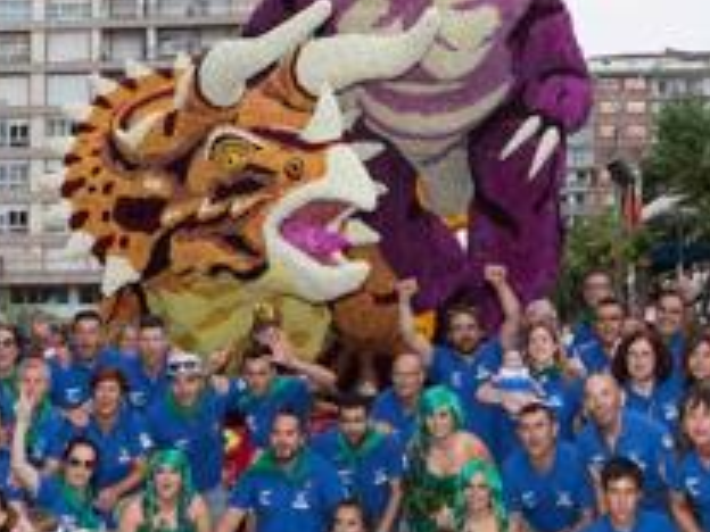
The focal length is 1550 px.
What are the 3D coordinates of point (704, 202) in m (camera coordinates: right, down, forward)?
(10.69, -1.96, 47.68)

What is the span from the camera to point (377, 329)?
9.86 metres

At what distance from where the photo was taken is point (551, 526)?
23.9ft

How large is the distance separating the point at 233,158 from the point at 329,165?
0.64 m

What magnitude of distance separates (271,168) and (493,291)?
174cm

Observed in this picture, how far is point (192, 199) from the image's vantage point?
983cm

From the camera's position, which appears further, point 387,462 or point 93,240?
point 93,240

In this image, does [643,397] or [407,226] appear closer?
[643,397]

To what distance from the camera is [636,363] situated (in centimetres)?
766

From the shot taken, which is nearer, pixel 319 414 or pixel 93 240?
pixel 319 414

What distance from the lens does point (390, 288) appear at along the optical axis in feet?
32.5

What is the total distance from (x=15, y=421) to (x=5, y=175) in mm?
57759

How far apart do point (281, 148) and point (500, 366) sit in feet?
6.64

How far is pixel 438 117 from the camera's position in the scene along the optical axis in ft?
33.5

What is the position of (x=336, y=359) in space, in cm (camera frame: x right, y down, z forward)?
(-12, 59, 997)

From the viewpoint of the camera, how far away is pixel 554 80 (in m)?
10.3

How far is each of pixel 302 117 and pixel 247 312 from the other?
1.27 metres

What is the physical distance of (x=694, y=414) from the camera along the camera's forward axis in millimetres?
6807

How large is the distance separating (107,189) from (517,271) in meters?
2.75

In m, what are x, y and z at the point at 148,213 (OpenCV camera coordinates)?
(-1.33, -0.34, 9.94)

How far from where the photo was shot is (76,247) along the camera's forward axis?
33.2 ft
